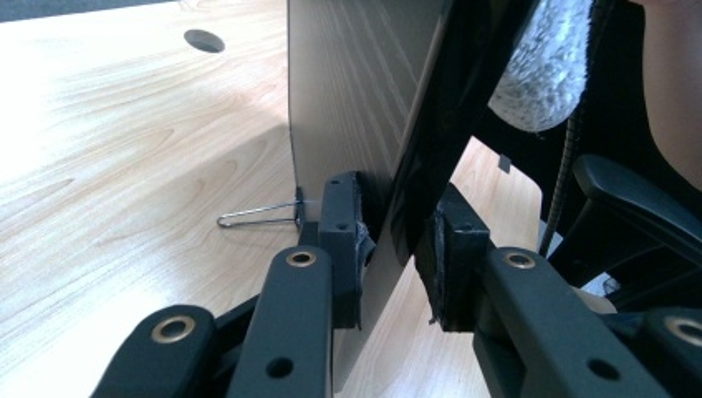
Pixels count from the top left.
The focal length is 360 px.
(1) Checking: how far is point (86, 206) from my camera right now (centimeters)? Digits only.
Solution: 26.2
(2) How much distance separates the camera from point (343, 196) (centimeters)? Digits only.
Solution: 9.6
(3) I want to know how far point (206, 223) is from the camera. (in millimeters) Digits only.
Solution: 296
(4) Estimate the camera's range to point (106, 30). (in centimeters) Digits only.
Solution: 38.9
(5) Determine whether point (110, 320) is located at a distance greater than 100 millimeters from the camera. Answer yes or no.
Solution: yes
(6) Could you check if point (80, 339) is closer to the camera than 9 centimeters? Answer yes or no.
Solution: no
